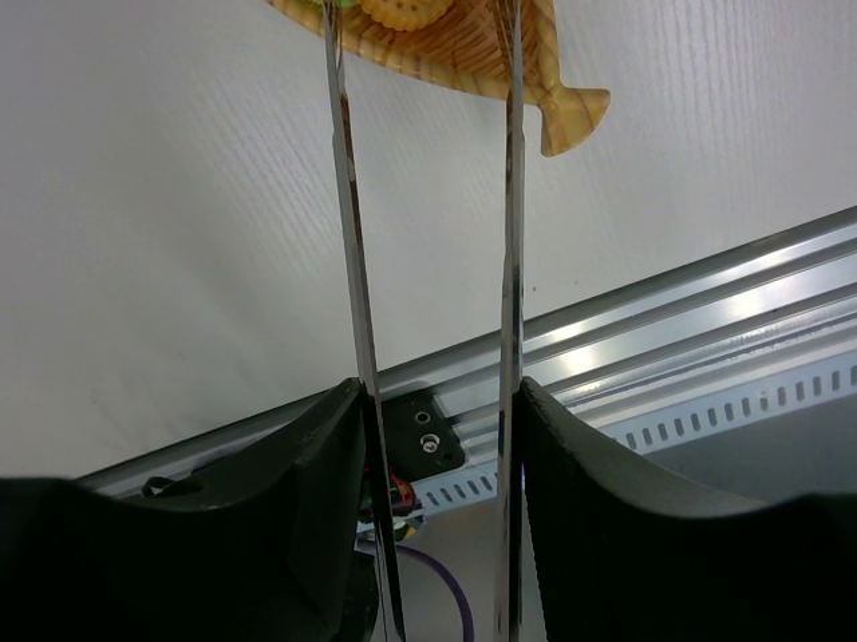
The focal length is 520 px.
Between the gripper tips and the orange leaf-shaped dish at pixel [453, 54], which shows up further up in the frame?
The orange leaf-shaped dish at pixel [453, 54].
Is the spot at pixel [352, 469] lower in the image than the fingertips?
Yes.
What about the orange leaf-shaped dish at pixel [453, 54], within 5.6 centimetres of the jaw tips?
No.
